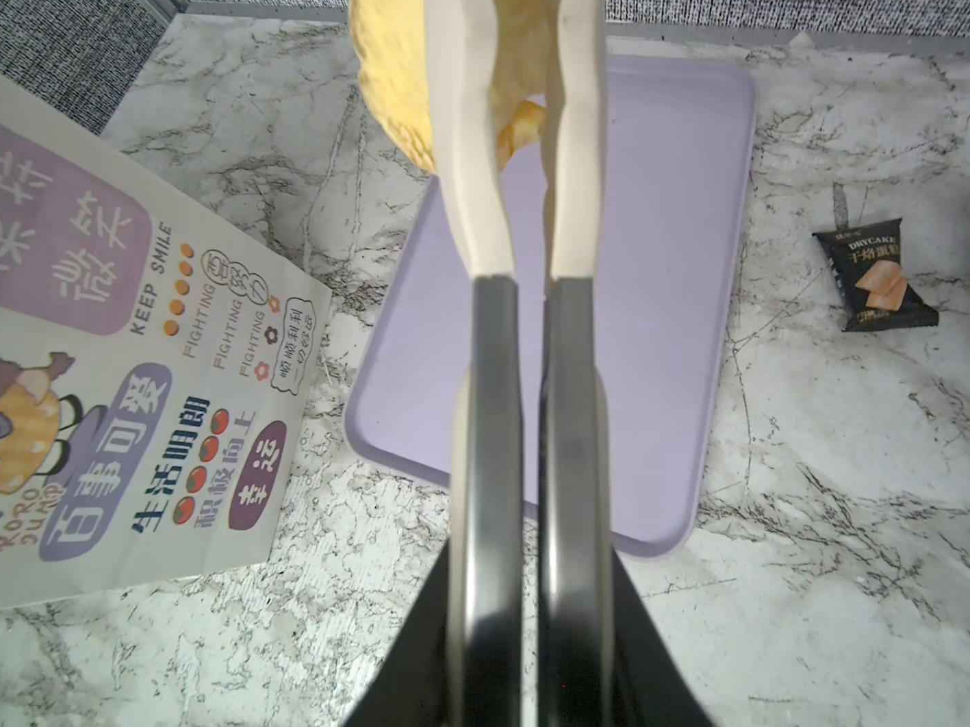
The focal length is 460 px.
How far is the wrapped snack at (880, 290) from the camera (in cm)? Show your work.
True size ≈ 6.8 cm
Edge pixels: (861, 226), (892, 327)
Size in pixels = √((892 − 861)² + (327 − 226)²) = 106 px
Depth = focal length × true size / size in pixels = 460 × 6.8 / 106 = 29.5 cm
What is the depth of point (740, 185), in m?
0.37
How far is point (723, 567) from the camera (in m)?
0.29
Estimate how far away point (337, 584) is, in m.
0.34
